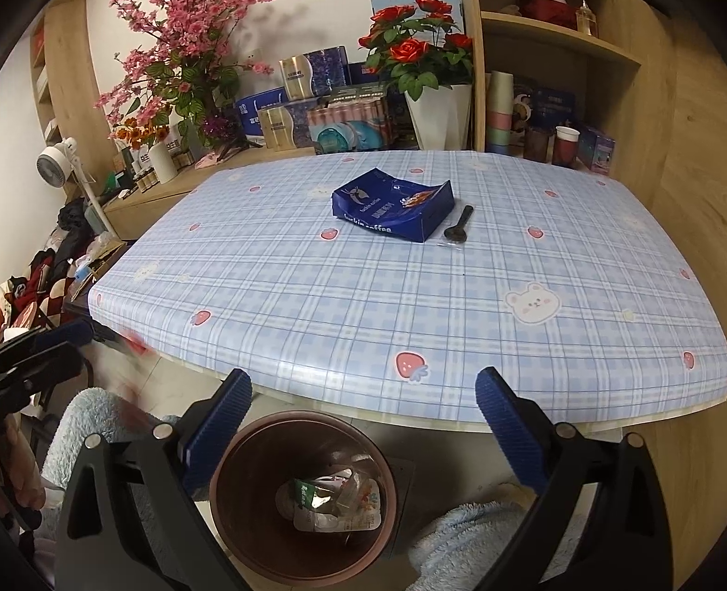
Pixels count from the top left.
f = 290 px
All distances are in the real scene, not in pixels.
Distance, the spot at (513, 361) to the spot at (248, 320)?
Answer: 27.7 centimetres
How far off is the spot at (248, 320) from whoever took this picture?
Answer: 30.6 centimetres
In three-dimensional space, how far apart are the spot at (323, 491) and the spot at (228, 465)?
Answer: 18.7 centimetres
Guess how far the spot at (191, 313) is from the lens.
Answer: 32.7 centimetres
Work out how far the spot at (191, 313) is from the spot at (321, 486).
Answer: 38.9 centimetres
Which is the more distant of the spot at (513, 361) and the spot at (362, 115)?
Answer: the spot at (362, 115)
